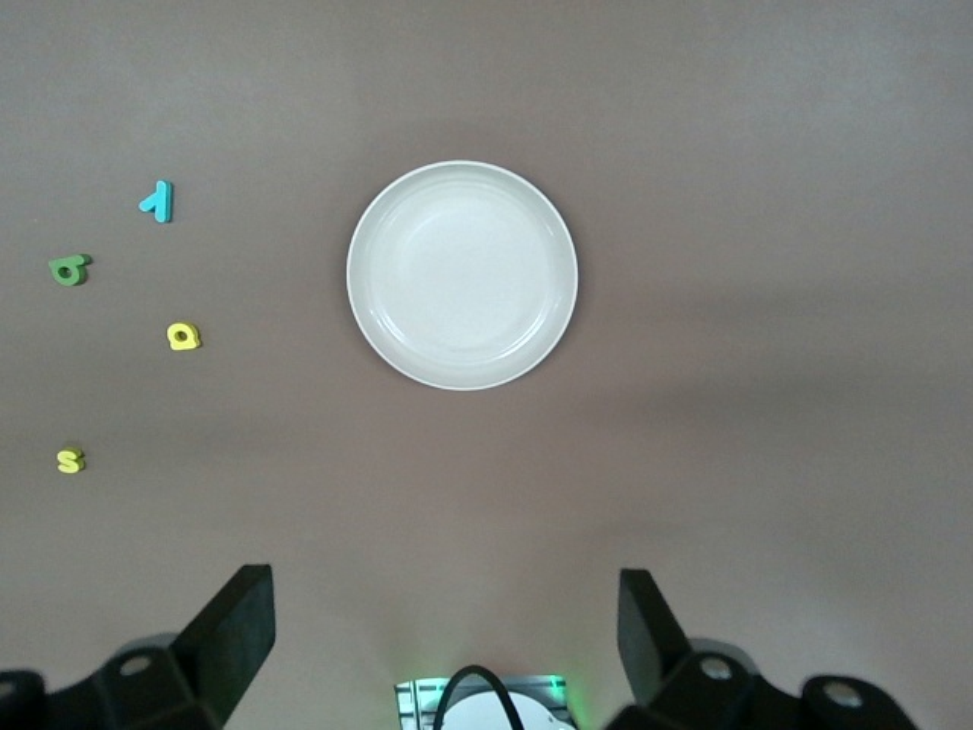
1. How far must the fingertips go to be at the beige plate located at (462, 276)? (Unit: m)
0.388 m.
